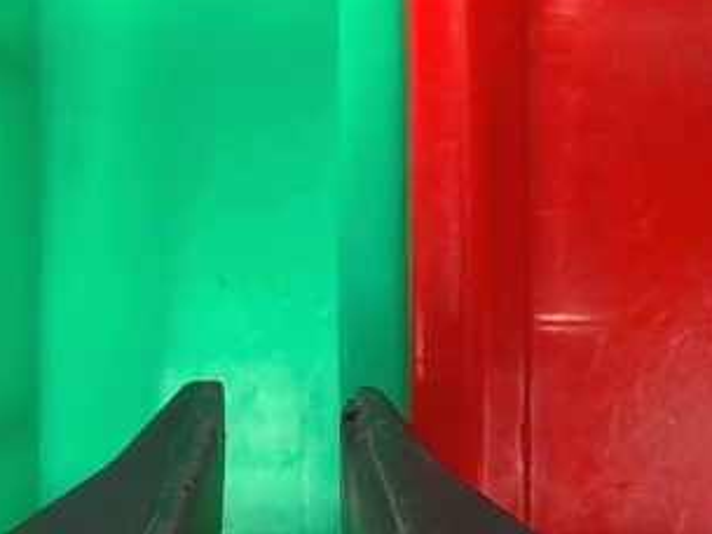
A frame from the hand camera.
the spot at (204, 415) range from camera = 0.127 m
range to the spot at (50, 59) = 0.252 m
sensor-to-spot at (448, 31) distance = 0.155 m
